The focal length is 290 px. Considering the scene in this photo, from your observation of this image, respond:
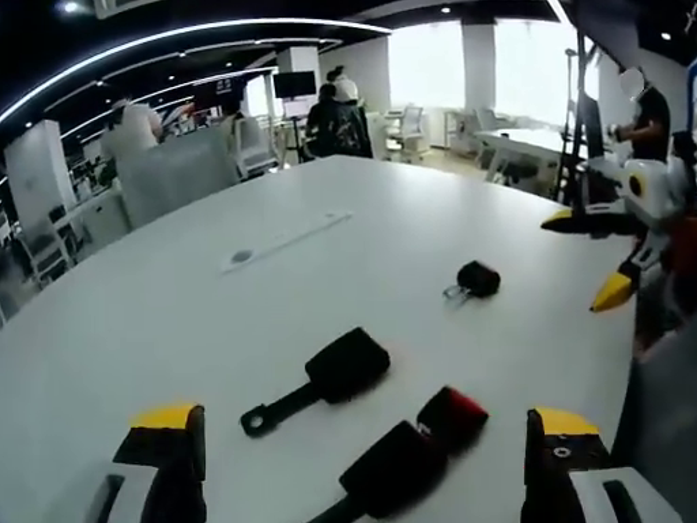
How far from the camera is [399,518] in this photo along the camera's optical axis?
14.9 centimetres

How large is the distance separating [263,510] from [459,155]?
4.828 meters

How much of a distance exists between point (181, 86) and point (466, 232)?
700.7 cm

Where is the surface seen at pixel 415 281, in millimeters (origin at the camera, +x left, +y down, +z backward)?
(-95, 28, -397)

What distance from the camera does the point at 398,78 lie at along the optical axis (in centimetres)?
448.4

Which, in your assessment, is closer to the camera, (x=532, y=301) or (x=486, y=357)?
(x=486, y=357)

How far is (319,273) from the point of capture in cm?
43.9

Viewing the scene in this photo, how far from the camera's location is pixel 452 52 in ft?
11.648

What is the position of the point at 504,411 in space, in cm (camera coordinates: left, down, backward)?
(-14.2, 13.8, -21.1)

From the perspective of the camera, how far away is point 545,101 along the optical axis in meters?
2.868

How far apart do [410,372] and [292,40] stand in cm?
619.4

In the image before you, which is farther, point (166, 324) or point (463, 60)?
point (463, 60)

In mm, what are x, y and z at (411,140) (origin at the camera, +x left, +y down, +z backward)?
(-961, -1874, -4123)

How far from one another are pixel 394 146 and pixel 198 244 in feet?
13.627

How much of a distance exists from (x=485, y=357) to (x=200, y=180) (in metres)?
1.068

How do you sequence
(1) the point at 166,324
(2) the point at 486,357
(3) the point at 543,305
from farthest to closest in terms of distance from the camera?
1. (1) the point at 166,324
2. (3) the point at 543,305
3. (2) the point at 486,357

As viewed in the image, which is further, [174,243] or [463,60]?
[463,60]

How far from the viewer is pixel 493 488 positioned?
0.503 ft

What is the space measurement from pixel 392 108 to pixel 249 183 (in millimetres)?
4903

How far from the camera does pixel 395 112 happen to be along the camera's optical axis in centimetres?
429.7

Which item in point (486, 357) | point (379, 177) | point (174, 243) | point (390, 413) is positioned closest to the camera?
point (390, 413)

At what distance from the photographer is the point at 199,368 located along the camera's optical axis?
0.296 meters

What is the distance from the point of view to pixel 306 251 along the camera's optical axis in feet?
1.646
